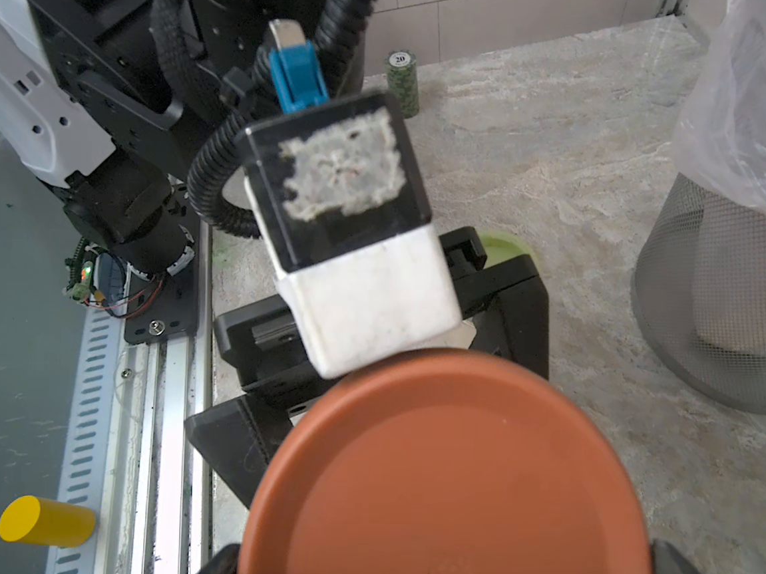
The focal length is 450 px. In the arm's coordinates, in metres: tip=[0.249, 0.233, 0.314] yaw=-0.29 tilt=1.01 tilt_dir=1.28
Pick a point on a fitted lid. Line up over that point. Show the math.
Fitted lid: pixel (447, 543)
Where the gripper would land: (436, 564)
Error right in the picture: about 0.002 m
Error up in the picture: about 0.003 m
Picture right, in the arm's axes = (cos(yaw), sin(yaw)) = (cos(-0.29), sin(-0.29)) = (0.958, -0.286)
Picture up, in the arm's axes = (-sin(yaw), cos(yaw)) = (0.286, 0.958)
Move = error right * picture right + error up * picture up = 0.002 * (0.958, -0.286) + 0.003 * (0.286, 0.958) = (0.003, 0.002) m
Target = tip + move = (0.249, 0.233) + (0.003, 0.002) = (0.252, 0.235) m
Distance to move = sqrt(0.003^2 + 0.002^2) = 0.004 m
Lined up already (within 0.02 m)? 0.004 < 0.02, so yes
